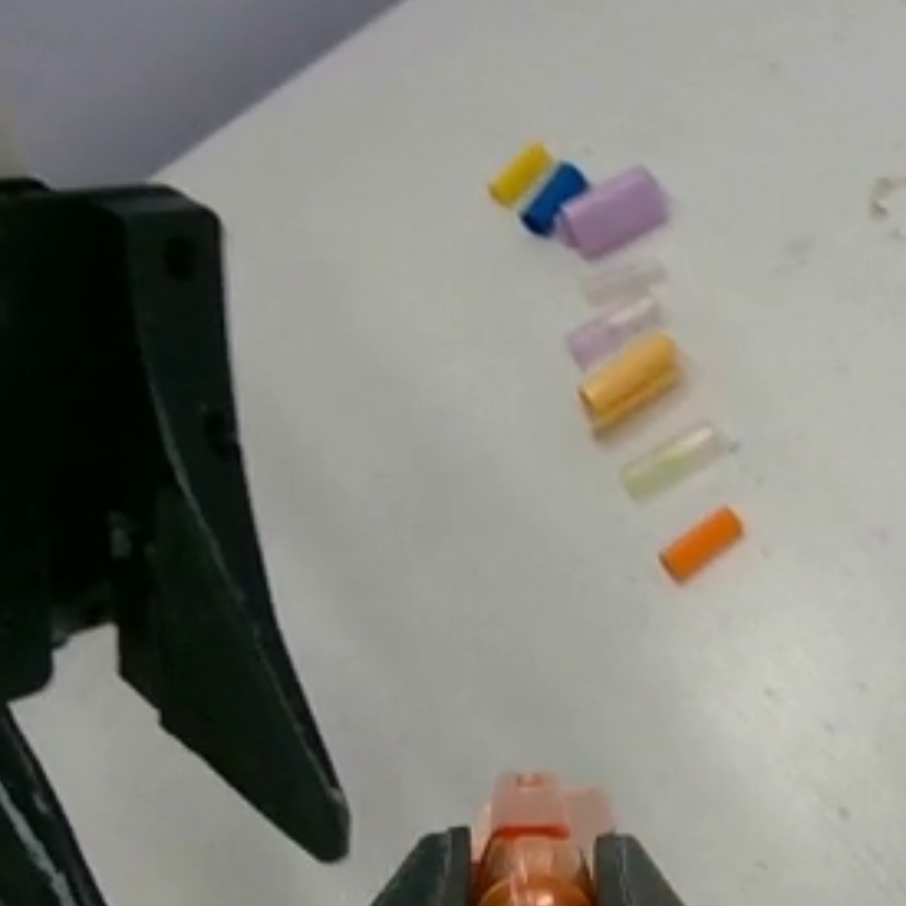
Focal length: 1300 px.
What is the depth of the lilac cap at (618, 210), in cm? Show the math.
True size ≈ 4.4 cm
Endpoints: (564, 238), (659, 190)
Size in pixels = √((659 - 564)² + (238 - 190)²) = 106 px
Depth = focal length × true size / size in pixels = 1300 × 4.4 / 106 = 54.0 cm
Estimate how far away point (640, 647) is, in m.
0.462
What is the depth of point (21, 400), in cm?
23.4
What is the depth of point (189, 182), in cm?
67.1
